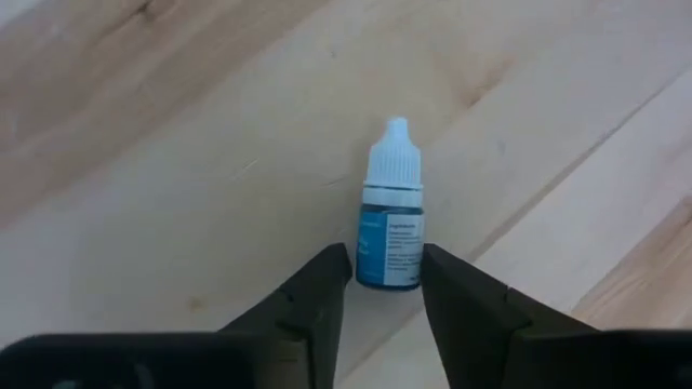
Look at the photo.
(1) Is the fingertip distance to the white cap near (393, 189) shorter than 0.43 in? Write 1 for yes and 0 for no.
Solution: 0
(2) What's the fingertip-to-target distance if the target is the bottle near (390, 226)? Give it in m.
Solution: That's about 0.02 m.
